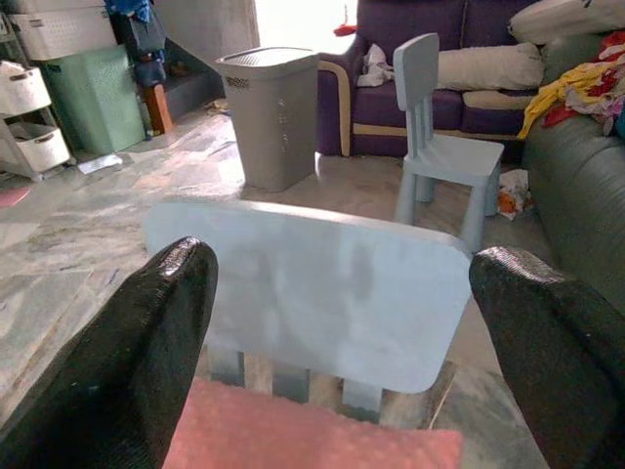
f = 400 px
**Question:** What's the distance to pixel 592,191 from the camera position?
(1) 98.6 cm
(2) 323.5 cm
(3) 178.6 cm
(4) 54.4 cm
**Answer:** 1

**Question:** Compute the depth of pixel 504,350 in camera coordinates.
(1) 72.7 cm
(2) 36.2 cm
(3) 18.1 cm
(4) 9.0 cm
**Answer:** 4

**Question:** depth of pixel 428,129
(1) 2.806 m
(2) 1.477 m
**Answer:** 2

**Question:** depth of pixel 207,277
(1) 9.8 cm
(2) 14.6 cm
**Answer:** 1

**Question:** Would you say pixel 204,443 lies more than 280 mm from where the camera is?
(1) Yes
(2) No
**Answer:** 1

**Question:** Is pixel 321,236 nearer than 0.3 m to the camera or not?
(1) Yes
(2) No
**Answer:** 2

